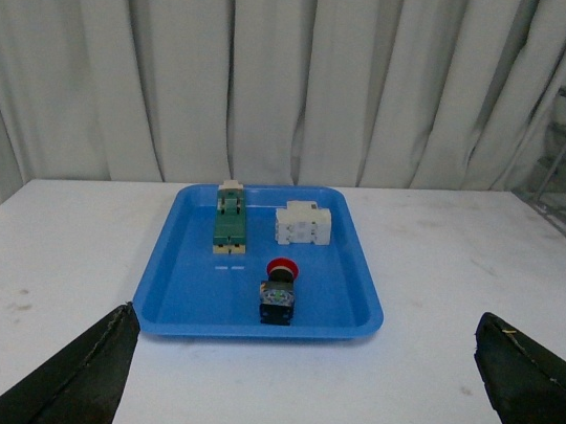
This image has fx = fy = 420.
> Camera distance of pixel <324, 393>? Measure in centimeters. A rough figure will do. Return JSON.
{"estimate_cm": 39}
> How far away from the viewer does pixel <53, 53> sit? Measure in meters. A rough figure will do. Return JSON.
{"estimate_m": 0.62}
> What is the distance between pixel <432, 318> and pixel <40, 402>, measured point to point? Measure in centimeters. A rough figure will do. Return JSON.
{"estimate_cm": 47}
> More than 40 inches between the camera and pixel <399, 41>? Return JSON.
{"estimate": false}
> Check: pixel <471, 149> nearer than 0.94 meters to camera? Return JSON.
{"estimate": true}
